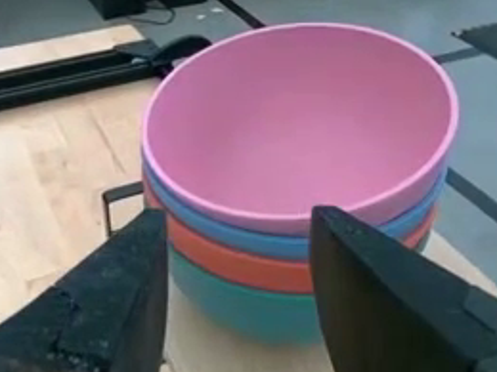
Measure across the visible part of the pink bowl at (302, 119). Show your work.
Actual size ~ 14.2 cm
Opposite edges: (144, 129), (453, 129)
Size in pixels = 453 - 144 = 309 px
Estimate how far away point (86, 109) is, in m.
0.804
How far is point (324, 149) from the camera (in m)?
0.351
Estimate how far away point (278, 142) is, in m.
0.358
